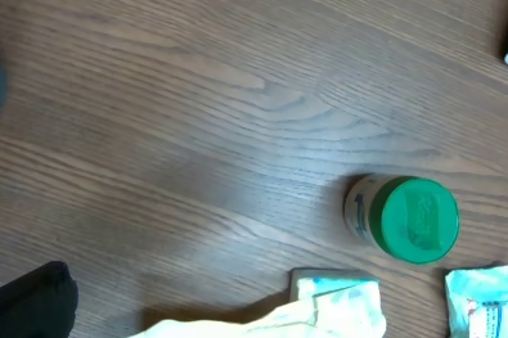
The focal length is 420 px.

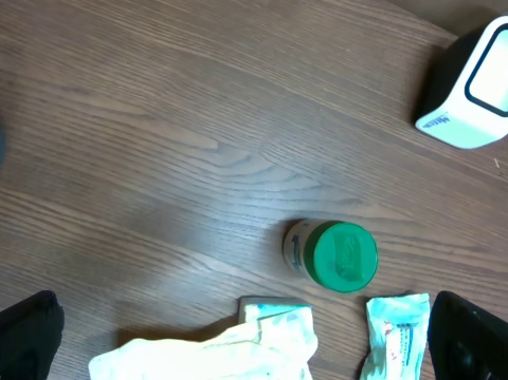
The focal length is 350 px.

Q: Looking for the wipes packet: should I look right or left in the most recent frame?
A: Right.
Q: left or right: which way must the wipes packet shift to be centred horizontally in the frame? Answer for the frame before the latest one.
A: Left.
